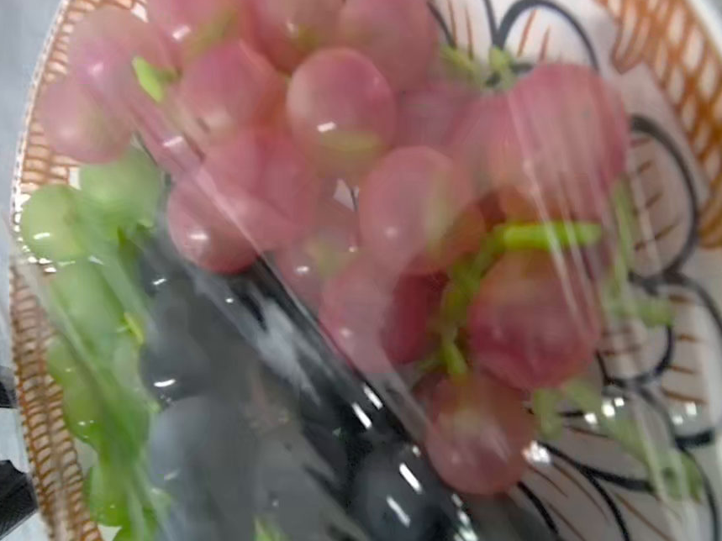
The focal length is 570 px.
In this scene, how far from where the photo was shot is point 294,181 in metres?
0.101

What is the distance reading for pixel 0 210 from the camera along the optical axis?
0.274 metres

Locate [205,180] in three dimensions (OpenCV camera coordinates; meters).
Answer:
(-0.028, -0.015, 0.109)

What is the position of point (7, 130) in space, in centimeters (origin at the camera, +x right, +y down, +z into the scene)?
(-14.8, -5.4, 26.4)

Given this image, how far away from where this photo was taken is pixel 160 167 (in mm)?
118

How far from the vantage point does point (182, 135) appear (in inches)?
4.45

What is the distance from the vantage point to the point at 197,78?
0.366 feet

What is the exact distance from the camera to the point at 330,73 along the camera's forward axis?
3.85 inches

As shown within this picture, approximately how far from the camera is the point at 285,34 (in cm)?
10.8

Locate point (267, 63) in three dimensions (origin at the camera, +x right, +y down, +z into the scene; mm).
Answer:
(-16, -34, 108)

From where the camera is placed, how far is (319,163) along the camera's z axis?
0.324 ft

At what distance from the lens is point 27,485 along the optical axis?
209 millimetres
